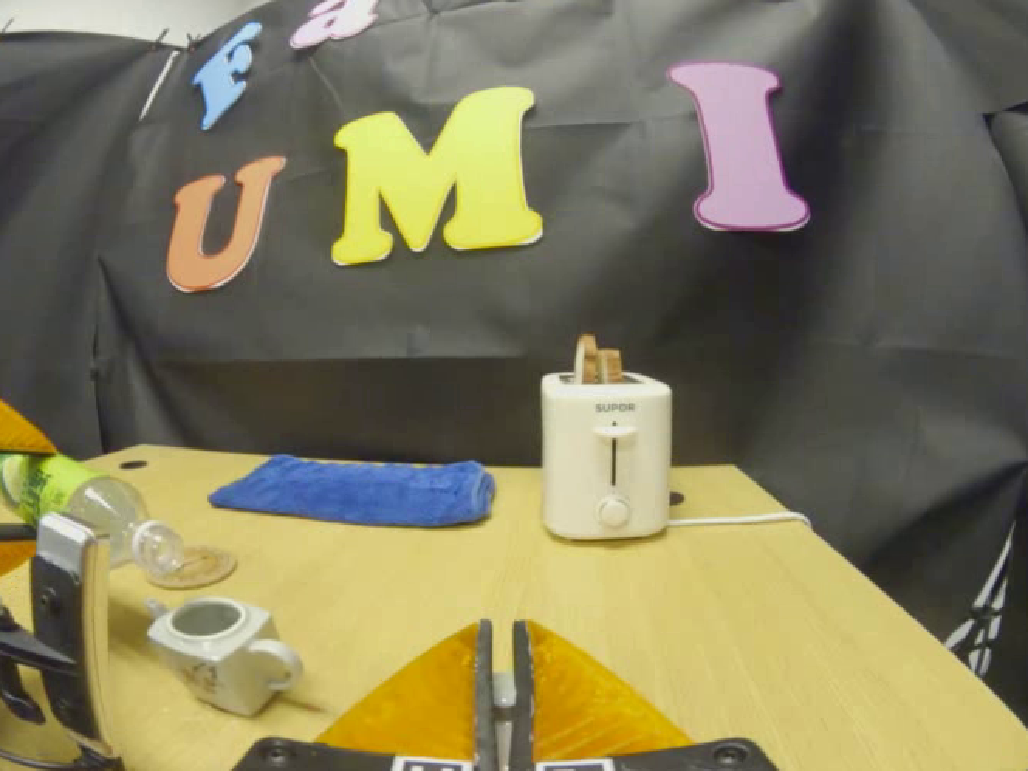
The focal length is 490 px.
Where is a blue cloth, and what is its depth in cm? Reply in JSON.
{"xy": [330, 491], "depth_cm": 57.2}
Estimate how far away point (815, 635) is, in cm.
25.3
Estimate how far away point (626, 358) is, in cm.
64.9
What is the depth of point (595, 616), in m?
0.323
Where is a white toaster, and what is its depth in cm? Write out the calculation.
Position in the image: (606, 421)
Edges: (542, 455), (669, 455)
Apparent span = 669 - 542 = 127 px
Real span ~ 12.0 cm
Depth = focal length * real span / apparent span = 490 * 12.0 / 127 = 46.3 cm
